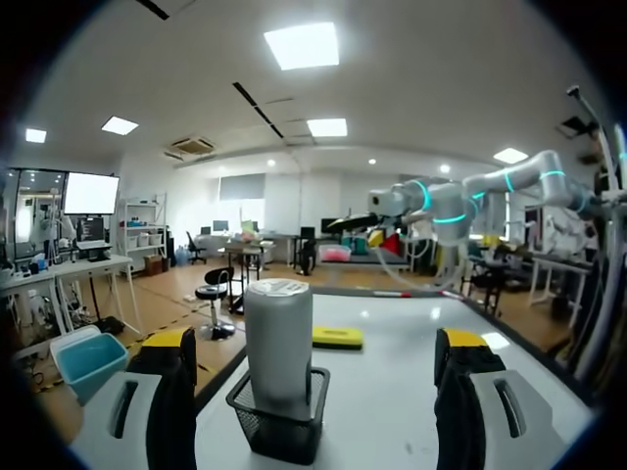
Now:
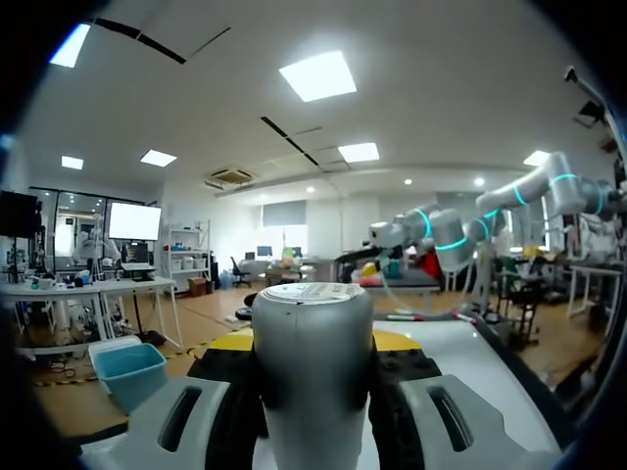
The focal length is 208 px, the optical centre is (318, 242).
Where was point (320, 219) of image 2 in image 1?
[279, 194]
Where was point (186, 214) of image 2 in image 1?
[143, 187]
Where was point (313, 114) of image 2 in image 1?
[288, 83]
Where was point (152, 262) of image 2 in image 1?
[108, 240]
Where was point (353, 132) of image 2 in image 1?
[325, 107]
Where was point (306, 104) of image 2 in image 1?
[283, 72]
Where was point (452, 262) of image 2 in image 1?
[450, 237]
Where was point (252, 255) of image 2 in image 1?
[208, 229]
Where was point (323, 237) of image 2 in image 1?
[281, 212]
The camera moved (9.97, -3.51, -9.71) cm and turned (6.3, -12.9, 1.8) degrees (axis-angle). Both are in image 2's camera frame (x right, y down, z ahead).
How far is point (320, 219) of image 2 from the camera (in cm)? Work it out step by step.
Same point in image 1: (279, 194)
Lens distortion: small
With the camera's turn undone = (279, 194) rotated by (-6.3, 12.9, -1.8) degrees = (326, 219)
Disparity in x = 326 − 320 = 6 px, too small to triangulate
Estimated depth ≈ 516.6 cm
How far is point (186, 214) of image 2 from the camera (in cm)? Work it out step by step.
Same point in image 1: (143, 187)
Lens distortion: too large to triangulate
Estimated depth ≈ 424.1 cm
